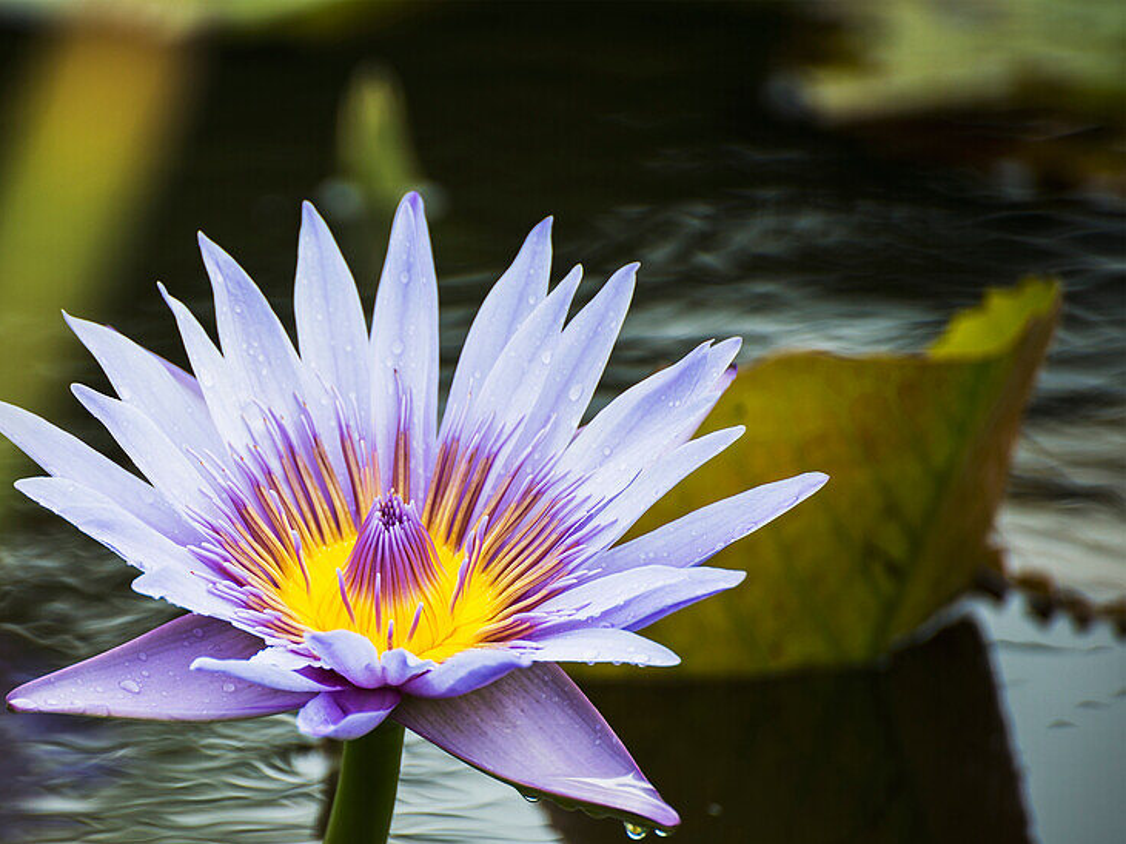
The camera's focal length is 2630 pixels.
the purple petal at pixel (160, 679) depth: 37.8 centimetres
the surface at (931, 478) depth: 51.1 centimetres
the yellow-green leaf at pixel (872, 493) depth: 51.3 centimetres
the flower center at pixel (392, 586) depth: 38.7 centimetres
the surface at (974, 613) depth: 54.0 centimetres
the surface at (328, 539) depth: 41.3 centimetres
